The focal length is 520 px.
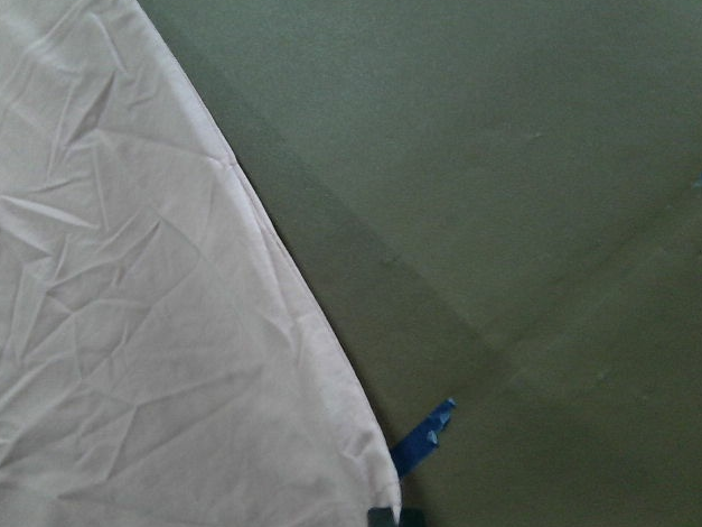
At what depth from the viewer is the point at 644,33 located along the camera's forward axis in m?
0.197

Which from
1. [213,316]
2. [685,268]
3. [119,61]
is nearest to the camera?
[685,268]

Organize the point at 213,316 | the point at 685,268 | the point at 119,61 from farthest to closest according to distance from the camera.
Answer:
1. the point at 119,61
2. the point at 213,316
3. the point at 685,268

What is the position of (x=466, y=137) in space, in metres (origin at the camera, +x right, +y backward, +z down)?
(0.046, -0.204, -0.050)

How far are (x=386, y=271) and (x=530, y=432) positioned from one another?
0.078 meters

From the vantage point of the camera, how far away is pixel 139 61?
0.773ft

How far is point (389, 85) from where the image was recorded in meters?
0.213

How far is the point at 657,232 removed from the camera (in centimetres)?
18.6

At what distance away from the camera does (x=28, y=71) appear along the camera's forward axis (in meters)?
0.247

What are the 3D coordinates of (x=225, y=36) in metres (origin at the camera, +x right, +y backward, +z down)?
(-0.056, -0.231, -0.101)

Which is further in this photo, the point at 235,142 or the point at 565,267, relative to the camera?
the point at 235,142

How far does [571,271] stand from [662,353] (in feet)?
0.134

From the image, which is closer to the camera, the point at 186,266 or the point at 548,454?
the point at 548,454

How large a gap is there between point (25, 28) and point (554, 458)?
11.89 inches

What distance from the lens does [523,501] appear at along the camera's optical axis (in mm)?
182

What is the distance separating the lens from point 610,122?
0.195m

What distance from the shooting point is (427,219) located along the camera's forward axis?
0.665 feet

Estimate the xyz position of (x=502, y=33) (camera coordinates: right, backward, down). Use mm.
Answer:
(61, -208, -93)

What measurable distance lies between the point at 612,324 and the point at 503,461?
63 mm

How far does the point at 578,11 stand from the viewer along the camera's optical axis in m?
0.203

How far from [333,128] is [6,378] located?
0.180 metres

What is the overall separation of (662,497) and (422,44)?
0.189m

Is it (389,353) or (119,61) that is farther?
(119,61)
